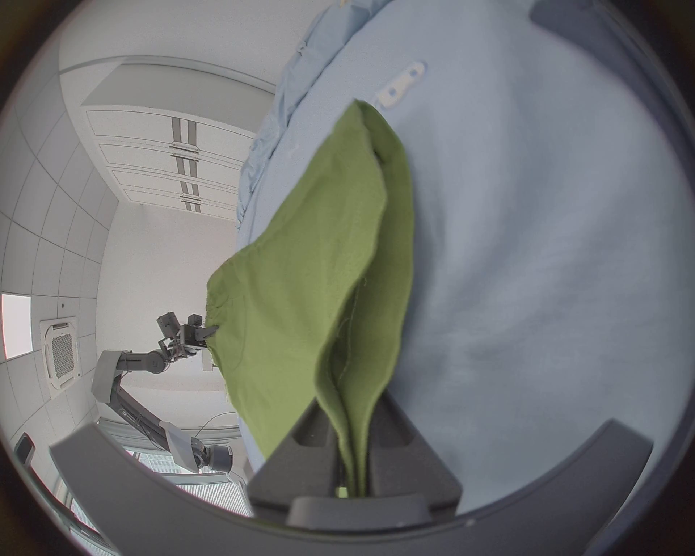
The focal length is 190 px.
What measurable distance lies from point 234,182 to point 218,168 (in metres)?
0.22

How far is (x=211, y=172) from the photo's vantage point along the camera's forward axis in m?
1.27

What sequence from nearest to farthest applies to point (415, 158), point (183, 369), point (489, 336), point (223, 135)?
point (489, 336), point (415, 158), point (223, 135), point (183, 369)

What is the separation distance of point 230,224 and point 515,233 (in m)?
2.94

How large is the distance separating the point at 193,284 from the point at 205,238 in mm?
792

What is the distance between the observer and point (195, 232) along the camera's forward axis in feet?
6.95

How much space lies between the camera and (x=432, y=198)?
0.219 feet

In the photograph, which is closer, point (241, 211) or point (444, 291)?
point (444, 291)

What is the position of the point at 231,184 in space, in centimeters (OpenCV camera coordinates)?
(-107.1, -89.0, 147.3)

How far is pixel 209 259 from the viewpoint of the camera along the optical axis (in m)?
2.40

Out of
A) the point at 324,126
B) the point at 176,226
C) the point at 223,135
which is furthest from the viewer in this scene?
the point at 176,226

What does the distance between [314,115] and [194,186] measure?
1988mm

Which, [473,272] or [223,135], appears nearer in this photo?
[473,272]

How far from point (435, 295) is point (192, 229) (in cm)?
301.8

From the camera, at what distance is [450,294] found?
59 millimetres

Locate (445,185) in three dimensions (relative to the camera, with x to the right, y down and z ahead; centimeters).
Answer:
(3.9, -3.6, 6.3)

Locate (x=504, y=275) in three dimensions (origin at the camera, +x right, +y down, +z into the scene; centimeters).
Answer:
(4.7, -0.1, 4.5)

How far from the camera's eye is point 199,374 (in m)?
2.44

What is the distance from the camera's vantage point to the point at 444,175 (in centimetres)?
6.4

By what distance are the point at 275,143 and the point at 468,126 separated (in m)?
0.60

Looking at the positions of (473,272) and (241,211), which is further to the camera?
(241,211)

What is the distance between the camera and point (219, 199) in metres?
1.70

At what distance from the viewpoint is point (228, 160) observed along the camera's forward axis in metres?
1.16
